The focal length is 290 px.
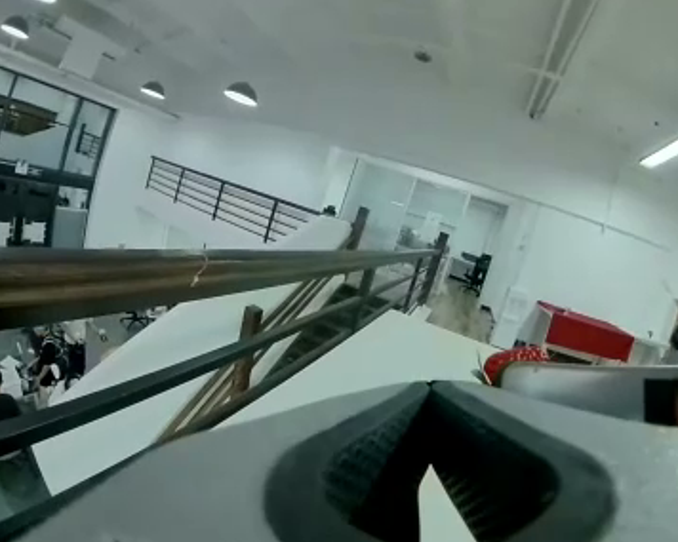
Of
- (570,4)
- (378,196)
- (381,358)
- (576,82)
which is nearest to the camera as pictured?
(381,358)

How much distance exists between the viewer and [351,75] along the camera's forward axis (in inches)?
252.56

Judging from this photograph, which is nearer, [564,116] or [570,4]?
[570,4]

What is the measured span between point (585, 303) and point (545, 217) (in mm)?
2119

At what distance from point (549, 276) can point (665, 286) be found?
2.88 m

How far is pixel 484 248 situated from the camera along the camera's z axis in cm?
788.0

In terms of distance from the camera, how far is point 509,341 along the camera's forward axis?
4.92 meters

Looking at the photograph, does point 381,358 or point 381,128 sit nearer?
point 381,358

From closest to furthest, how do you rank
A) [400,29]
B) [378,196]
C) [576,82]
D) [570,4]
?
1. [570,4]
2. [576,82]
3. [400,29]
4. [378,196]

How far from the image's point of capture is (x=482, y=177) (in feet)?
17.74

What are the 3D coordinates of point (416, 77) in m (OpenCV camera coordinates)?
(1.556, -4.574, 5.713)

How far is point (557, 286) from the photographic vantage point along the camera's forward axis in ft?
15.98

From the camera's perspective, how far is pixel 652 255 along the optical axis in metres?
3.75

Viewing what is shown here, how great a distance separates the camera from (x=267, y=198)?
8.04 meters

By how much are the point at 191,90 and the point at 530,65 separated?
995.1 cm

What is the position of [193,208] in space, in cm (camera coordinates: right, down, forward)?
(-482.2, -194.3, 940.2)

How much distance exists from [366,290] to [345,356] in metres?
0.73

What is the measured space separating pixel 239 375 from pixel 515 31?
21.535 feet

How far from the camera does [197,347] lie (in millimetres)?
3306

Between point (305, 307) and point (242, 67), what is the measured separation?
711.9 cm

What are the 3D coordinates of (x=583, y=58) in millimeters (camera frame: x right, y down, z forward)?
(3324, -3180, 2481)

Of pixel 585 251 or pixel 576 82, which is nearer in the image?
pixel 576 82

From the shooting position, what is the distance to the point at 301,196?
301.07 inches
